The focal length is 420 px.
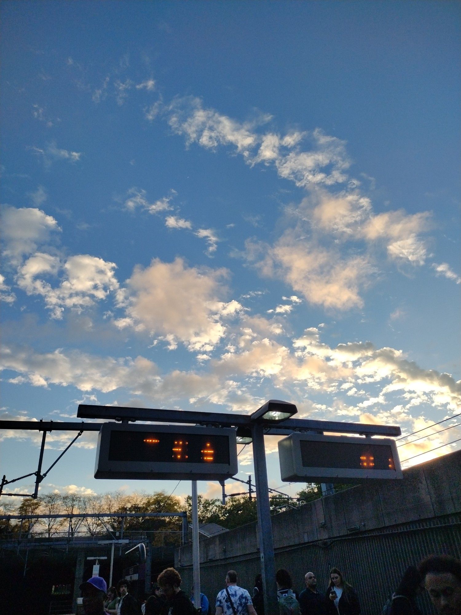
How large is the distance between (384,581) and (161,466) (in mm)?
5992

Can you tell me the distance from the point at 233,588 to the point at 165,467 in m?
2.62

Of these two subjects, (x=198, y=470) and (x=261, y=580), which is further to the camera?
(x=261, y=580)

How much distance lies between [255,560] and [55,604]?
47150 millimetres

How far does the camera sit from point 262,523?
9312 millimetres

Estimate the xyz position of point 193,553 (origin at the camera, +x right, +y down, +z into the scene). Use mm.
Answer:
(-1564, 10479, 17953)

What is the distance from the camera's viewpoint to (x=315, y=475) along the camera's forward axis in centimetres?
955

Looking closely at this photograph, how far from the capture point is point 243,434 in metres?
10.3

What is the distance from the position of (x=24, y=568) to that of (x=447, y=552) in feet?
155

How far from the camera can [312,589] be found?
7723mm

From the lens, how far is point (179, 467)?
8953 mm

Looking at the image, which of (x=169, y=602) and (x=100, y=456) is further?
(x=100, y=456)

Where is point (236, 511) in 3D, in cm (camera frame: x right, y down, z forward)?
(99, 3365, 6956)

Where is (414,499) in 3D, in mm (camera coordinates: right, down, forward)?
(4293, 4465, 9820)

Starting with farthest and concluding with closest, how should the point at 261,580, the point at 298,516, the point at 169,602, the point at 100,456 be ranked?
the point at 298,516, the point at 261,580, the point at 100,456, the point at 169,602

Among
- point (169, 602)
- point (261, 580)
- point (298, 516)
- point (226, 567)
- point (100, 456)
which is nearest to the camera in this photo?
point (169, 602)

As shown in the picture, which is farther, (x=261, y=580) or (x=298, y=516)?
(x=298, y=516)

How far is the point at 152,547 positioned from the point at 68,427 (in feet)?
126

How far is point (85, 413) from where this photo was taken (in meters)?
9.11

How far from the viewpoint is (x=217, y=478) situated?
9.53 meters

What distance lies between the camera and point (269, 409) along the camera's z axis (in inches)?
362

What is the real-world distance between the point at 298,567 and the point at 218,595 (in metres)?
7.36

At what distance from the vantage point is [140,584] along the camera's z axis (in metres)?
31.0
